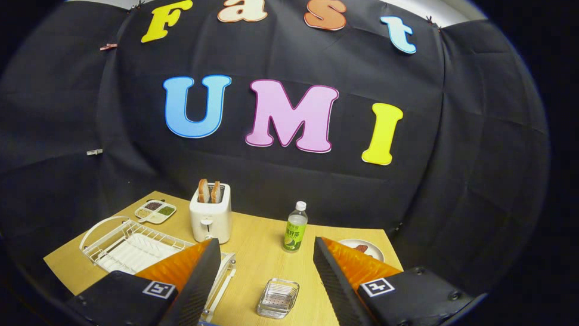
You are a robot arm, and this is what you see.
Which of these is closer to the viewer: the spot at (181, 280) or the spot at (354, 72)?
The spot at (181, 280).
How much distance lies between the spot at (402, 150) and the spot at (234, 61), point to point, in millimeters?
845 mm.
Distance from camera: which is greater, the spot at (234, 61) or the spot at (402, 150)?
The spot at (402, 150).
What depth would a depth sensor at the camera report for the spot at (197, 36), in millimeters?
605 mm.
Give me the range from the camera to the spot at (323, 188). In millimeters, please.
831 mm.
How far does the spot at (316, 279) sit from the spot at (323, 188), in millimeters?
451 mm.
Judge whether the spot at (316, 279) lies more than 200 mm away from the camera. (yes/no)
Yes.
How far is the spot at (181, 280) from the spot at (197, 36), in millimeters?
945 mm.
